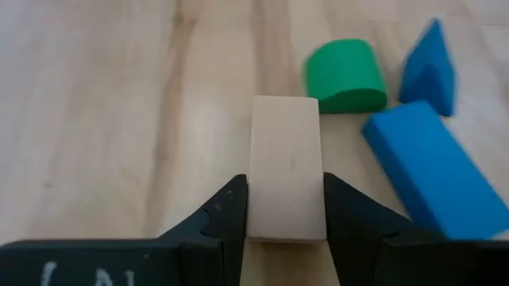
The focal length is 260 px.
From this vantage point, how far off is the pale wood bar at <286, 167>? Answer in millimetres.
approx. 96 mm
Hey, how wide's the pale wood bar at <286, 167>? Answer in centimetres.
approx. 2.7 cm
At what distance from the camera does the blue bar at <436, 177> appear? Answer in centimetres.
approx. 8.8 cm
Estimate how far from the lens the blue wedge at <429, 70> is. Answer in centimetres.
approx. 10.2 cm
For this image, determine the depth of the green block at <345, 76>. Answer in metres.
approx. 0.104 m
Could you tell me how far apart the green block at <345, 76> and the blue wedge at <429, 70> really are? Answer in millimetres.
approx. 33 mm
